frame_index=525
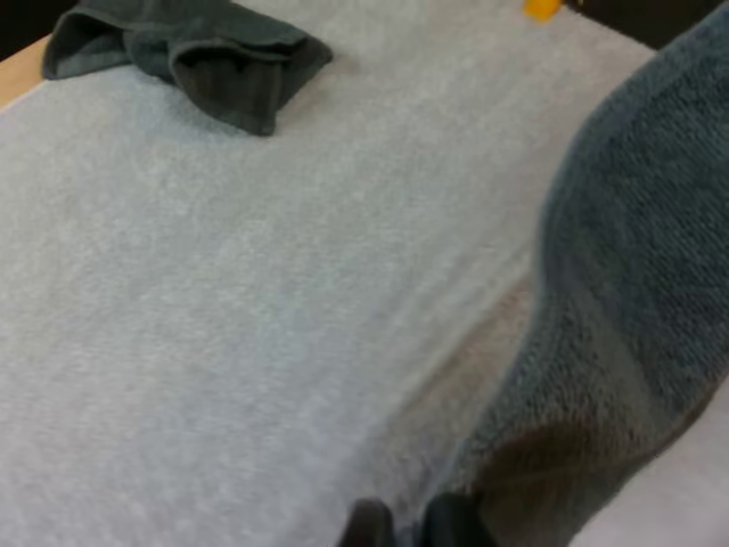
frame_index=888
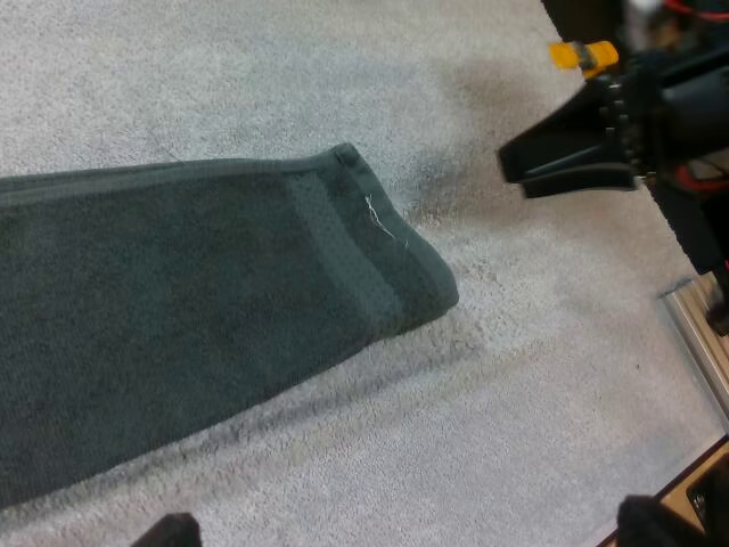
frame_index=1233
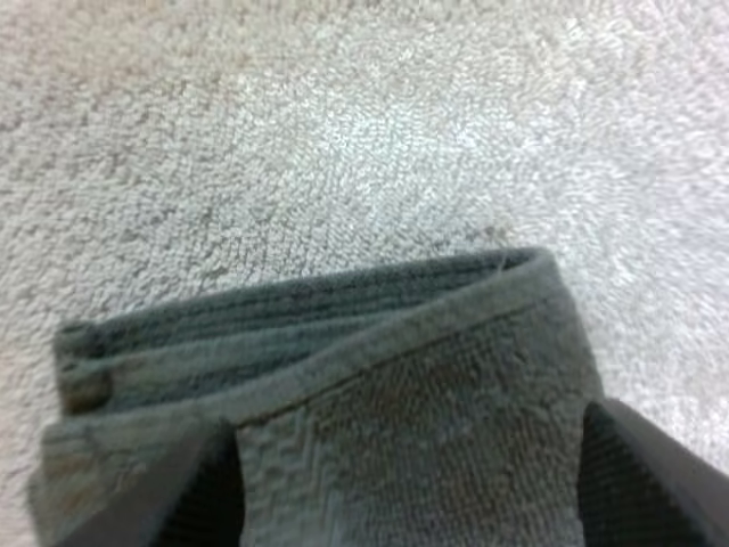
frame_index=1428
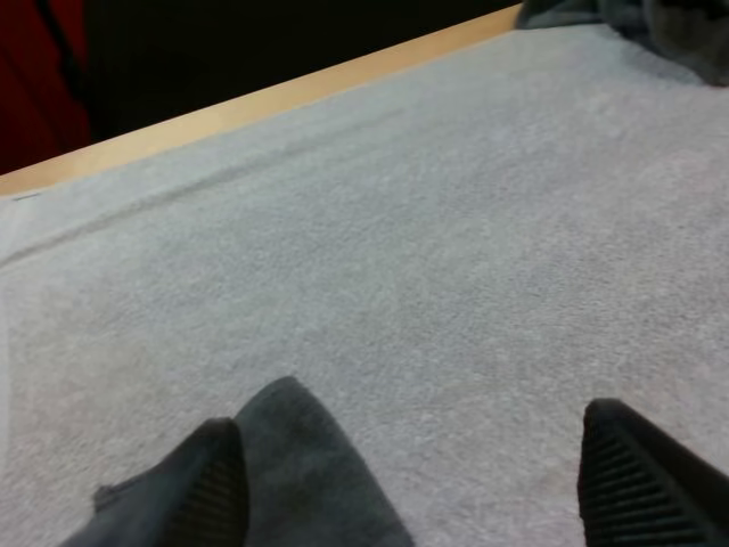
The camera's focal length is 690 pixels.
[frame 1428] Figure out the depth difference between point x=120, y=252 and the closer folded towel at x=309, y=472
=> Close to 0.144 metres.
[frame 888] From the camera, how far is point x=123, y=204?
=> About 0.343 metres from the camera.
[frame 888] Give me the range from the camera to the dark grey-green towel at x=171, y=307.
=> I'd say 0.337 metres.
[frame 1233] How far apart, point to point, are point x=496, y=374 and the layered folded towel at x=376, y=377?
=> Just about 0.024 metres.
